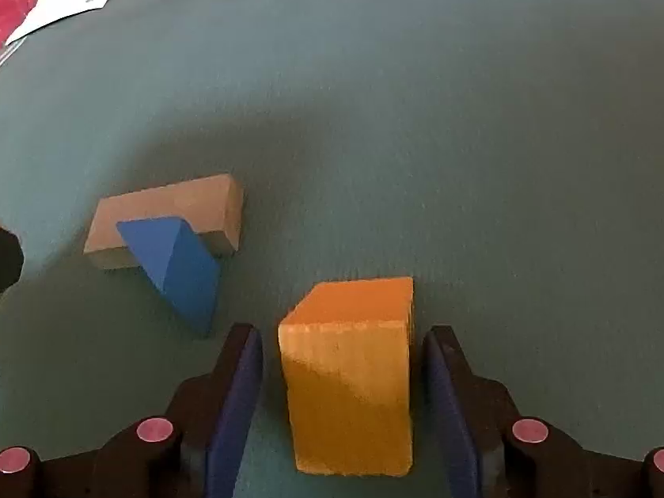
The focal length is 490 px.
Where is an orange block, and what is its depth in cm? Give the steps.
Pixel: (350, 370)
Endpoints: (282, 376), (411, 376)
Apparent span = 411 − 282 = 129 px
Physical span ≈ 3.0 cm
Distance = focal length × physical span / apparent span = 490 × 3.0 / 129 = 11.4 cm
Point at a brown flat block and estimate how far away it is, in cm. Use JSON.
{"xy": [186, 202], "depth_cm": 16.7}
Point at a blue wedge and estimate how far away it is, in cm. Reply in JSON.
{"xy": [176, 266], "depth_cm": 13.4}
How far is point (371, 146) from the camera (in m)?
0.19
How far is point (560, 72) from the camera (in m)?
0.20
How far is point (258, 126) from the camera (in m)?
0.21
